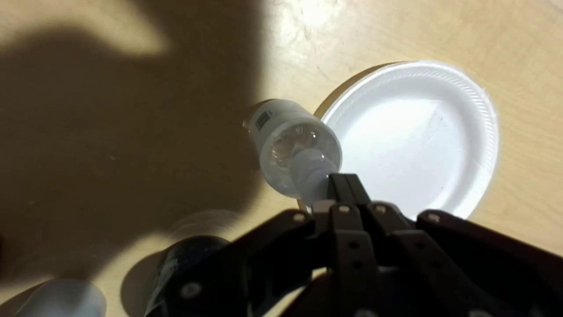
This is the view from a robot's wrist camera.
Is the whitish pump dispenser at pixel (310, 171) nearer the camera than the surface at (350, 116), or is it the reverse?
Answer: whitish pump dispenser at pixel (310, 171)
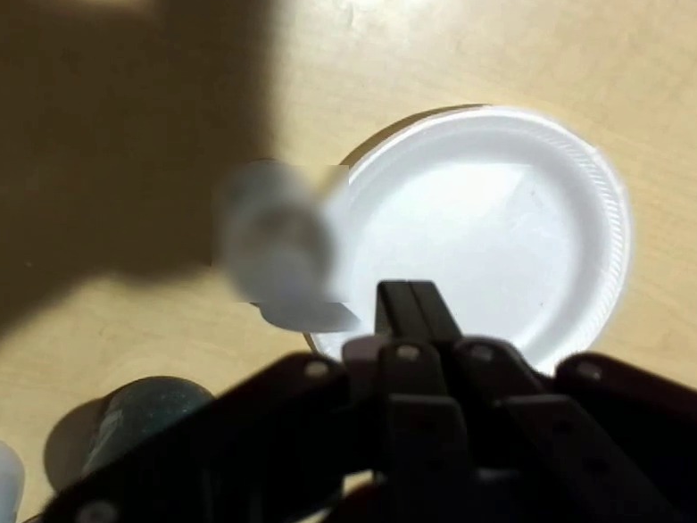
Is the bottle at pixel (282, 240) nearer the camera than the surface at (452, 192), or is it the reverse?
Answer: bottle at pixel (282, 240)
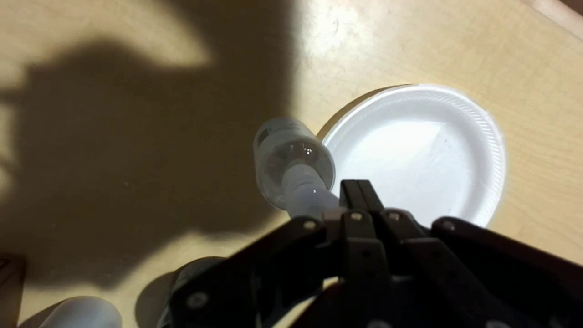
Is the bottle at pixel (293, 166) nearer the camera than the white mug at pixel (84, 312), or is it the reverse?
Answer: bottle
